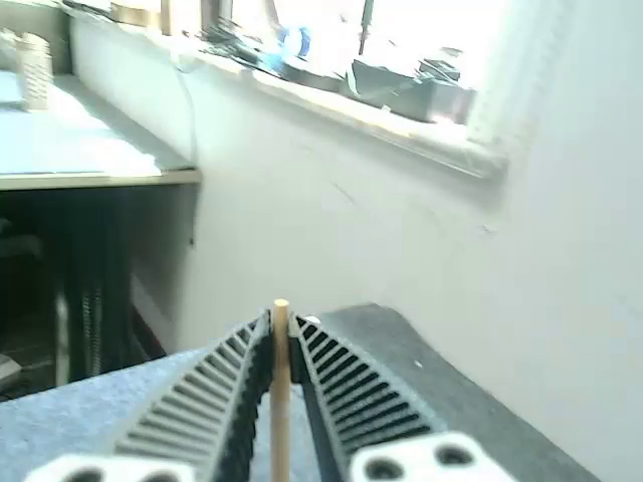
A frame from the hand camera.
need distance pixel (34, 335) to pixel (418, 227)
Report lengths in m. Leave out the unit.
1.111

which of pixel (251, 284) and pixel (633, 288) does the camera see from farther away
pixel (251, 284)

Estimate depth: pixel (630, 173). Report lengths in m. Leave out the unit.
0.440

Tell me how far into the scene pixel (567, 353) sits, measured from the camera. Report lengths in m. Leave out the unit.
0.505

Find the depth of pixel (181, 280). Report lengths in m. Leave out the unit.
1.130

Please tell me the depth of pixel (34, 335) as seen from the camera. Report lengths in m. Leave out the unit.
1.217

Estimate the true distance between pixel (630, 173) and pixel (567, 353). Report lengths in m. Leave out the unit.
0.203

